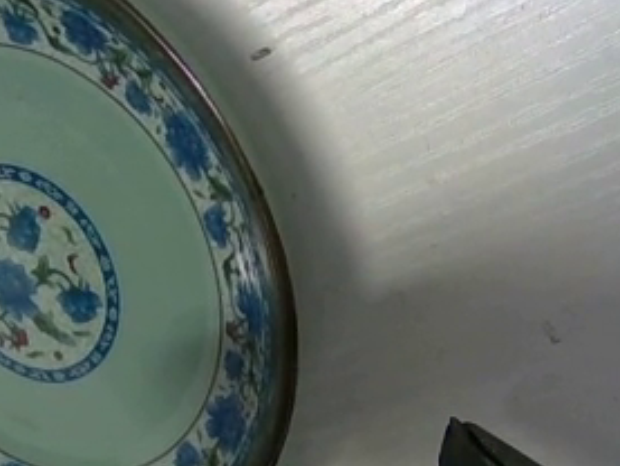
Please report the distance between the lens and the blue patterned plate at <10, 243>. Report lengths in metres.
about 0.200 metres
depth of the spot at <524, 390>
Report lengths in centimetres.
about 16.5 centimetres
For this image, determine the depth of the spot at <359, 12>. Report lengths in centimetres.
about 15.7 centimetres
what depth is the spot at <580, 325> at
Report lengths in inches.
about 6.2 inches
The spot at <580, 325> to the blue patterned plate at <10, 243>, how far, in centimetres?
about 12.5 centimetres
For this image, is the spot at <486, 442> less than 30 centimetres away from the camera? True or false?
true
